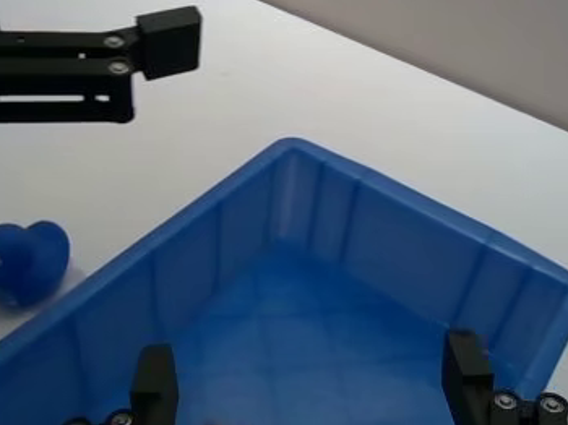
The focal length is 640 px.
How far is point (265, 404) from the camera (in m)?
0.308
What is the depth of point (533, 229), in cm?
43.3
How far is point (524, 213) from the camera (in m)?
0.446
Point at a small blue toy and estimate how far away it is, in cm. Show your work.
Pixel: (21, 268)
Opposite edges: (23, 227), (23, 307)
Size in the image = 307 − 227 = 80 px
Physical size ≈ 4.3 cm
Distance from the camera = focal length × physical size / size in the image = 640 × 4.3 / 80 = 34.4 cm
